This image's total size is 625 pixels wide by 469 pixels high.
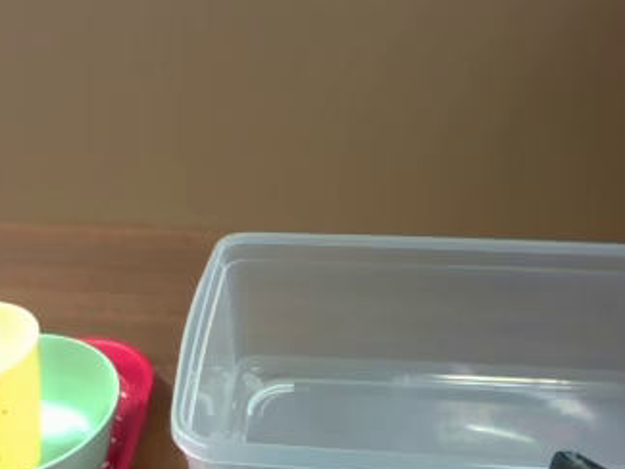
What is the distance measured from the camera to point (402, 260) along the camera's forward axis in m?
0.379

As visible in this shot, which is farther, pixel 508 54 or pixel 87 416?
pixel 508 54

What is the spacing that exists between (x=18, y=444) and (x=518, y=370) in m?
0.312

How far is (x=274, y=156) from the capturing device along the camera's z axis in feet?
1.979

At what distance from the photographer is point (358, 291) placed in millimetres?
391

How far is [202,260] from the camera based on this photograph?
1.880 ft

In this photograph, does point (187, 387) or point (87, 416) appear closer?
point (187, 387)

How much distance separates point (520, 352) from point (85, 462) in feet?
0.924

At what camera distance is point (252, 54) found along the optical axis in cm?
56.5

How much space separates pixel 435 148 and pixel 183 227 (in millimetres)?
258

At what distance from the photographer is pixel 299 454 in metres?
0.217

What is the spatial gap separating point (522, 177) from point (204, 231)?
30.9cm

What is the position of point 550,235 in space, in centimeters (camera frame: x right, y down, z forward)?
(23.0, 0.2, 63.6)

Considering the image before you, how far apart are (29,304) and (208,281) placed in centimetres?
24.3

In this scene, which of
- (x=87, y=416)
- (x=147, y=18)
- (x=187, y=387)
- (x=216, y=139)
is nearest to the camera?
(x=187, y=387)

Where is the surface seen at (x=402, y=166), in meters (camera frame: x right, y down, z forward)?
(0.084, -0.064, 0.607)

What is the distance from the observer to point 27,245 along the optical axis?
58.0 cm

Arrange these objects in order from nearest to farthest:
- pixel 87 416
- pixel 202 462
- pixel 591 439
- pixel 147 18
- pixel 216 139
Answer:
pixel 202 462 < pixel 87 416 < pixel 591 439 < pixel 147 18 < pixel 216 139

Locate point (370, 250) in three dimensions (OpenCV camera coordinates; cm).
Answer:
(3.3, 1.0, 37.5)

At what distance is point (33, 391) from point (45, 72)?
382 millimetres

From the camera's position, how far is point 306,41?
0.561 metres

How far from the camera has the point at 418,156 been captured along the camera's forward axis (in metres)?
0.604

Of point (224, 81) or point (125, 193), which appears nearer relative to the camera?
point (224, 81)
